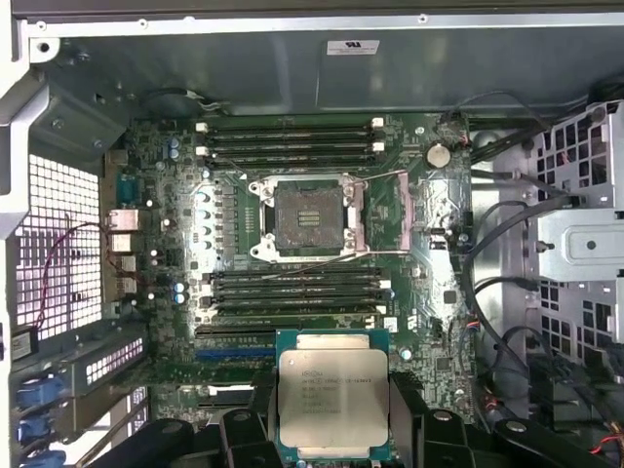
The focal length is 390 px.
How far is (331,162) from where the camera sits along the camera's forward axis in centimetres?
33.5

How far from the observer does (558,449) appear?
9.1cm

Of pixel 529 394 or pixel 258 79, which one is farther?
pixel 529 394

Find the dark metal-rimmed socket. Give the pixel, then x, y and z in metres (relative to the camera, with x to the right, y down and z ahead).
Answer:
(306, 216), at (-0.005, -0.019, 0.334)

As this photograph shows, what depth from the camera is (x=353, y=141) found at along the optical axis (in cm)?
33.5

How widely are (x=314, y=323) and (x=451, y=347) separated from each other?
4.82 inches

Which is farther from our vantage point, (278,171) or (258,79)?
(278,171)

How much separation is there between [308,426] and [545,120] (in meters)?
0.33

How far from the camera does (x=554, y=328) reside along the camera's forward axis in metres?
0.33

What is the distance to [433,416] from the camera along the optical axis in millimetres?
110

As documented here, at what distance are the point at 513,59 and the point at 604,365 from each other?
0.22 m

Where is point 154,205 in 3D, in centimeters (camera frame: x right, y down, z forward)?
(-13.8, -2.9, 33.6)

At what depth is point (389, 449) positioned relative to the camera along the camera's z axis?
0.15 metres

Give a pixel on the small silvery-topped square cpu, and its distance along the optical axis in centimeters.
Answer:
(332, 405), 14.6 centimeters

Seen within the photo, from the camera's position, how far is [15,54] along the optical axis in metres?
0.19

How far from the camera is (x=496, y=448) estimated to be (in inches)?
3.95

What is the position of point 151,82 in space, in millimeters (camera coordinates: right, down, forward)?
(-112, -109, 267)

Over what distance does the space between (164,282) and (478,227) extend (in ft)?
0.93
